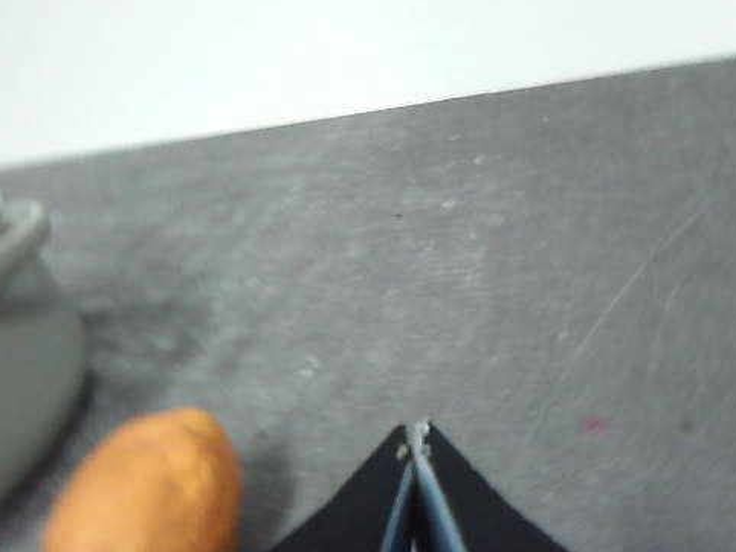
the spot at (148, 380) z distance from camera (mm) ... 414
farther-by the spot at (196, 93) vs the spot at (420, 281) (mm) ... 401
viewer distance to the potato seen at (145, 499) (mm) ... 250
